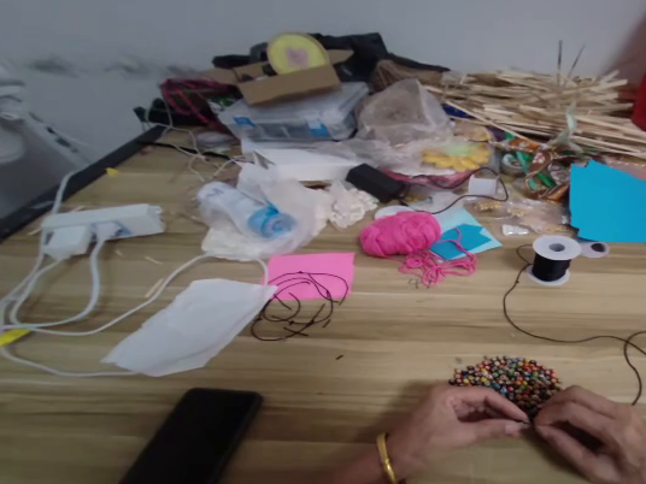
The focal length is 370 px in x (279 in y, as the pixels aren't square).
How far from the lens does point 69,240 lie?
2.249 feet

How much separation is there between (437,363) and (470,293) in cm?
13.3

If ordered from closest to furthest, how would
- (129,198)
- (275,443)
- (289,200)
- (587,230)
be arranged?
(275,443) < (587,230) < (289,200) < (129,198)

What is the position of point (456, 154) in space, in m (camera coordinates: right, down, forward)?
(0.225, -0.205, 0.651)

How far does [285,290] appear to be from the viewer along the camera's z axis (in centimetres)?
53.7

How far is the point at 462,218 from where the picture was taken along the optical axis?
585 mm

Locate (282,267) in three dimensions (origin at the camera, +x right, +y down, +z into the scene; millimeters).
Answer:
(-51, 47, 576)

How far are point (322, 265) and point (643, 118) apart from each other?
762 millimetres

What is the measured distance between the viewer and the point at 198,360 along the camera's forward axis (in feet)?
1.565

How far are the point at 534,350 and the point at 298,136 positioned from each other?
2.056 ft

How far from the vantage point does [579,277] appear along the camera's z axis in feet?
1.371

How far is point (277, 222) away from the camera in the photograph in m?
0.594

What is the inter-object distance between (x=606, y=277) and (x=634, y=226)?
161mm

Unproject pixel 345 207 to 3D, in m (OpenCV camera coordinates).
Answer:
(0.037, -0.072, 0.637)

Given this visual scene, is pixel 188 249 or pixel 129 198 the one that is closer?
pixel 188 249

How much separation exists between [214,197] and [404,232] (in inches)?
11.77

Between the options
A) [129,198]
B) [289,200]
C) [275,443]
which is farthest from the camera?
[129,198]

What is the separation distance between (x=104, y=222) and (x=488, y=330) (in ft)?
1.923

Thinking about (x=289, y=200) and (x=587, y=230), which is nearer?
(x=587, y=230)

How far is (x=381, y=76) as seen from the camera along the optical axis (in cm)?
78.4

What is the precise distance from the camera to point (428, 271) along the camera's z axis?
0.499 m

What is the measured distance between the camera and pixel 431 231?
0.510 metres

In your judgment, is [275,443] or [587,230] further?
[587,230]
